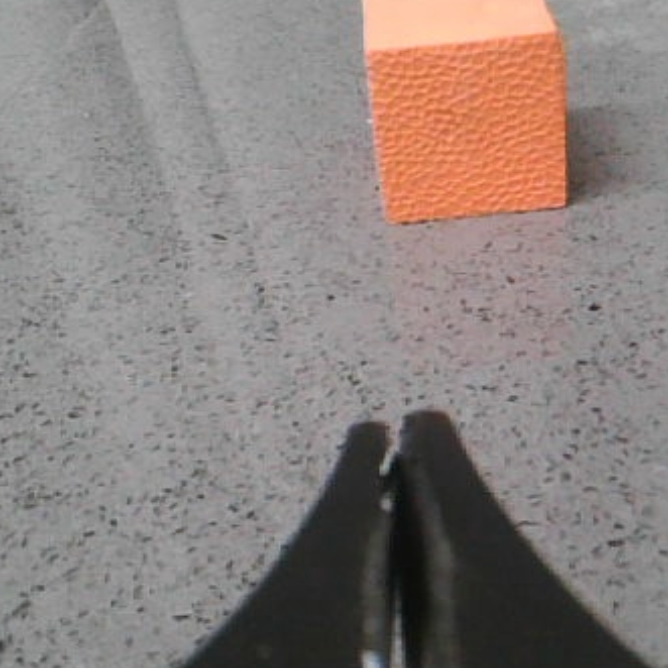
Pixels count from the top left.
Q: Please estimate how far the pebbled orange cube lies ahead of the gripper tips along its pointing axis.
A: 0.195 m.
Q: Operator check: the pebbled orange cube left or right of TCP?
A: Right.
